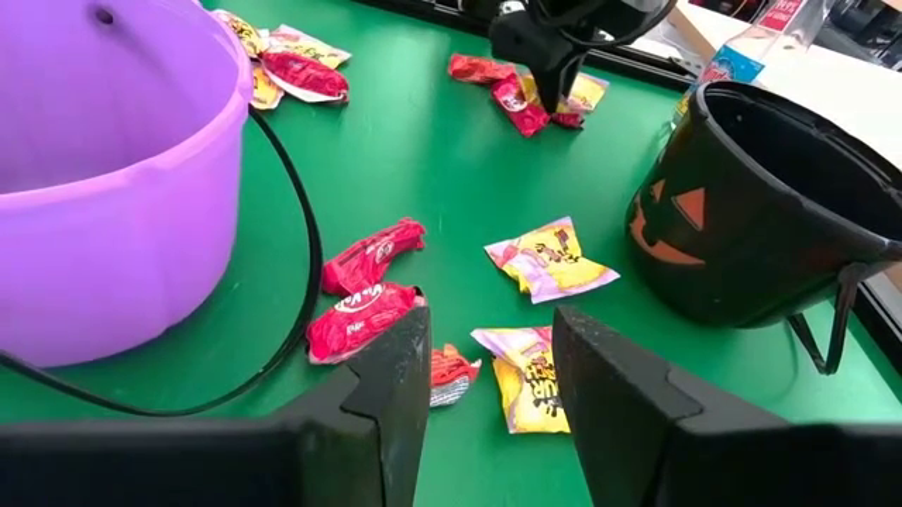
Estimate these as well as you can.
What tool-frame translation puts the tip on the yellow candy packet @ (x=517, y=345)?

right: 3 cm / down: 10 cm / forward: 15 cm

tcp to the red packet @ (x=527, y=114) along the approach axis, how far

~40 cm

How far off are the gripper fingertips from the red candy @ (x=355, y=269)?

~20 cm

How far do I need to slide sideways to line up with the red packet @ (x=527, y=114)?

right: 7 cm

